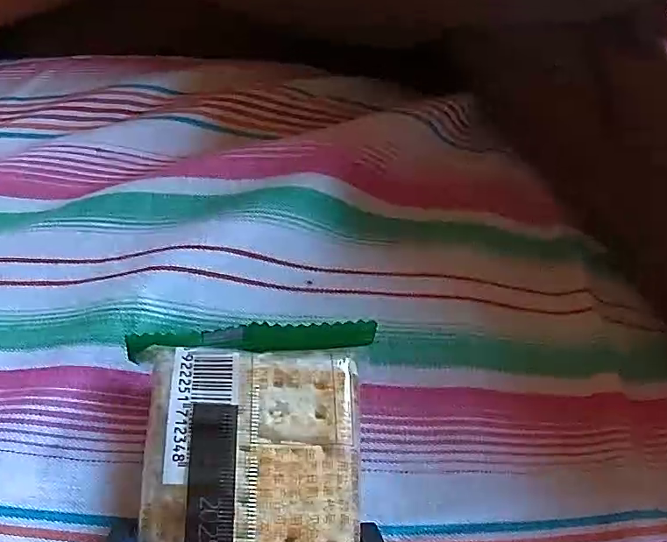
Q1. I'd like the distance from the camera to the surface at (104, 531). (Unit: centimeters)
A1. about 10 cm

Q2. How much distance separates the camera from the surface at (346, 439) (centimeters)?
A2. about 11 cm

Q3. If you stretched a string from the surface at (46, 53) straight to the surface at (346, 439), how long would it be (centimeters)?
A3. about 23 cm

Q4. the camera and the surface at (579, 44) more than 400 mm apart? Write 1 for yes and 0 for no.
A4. 0

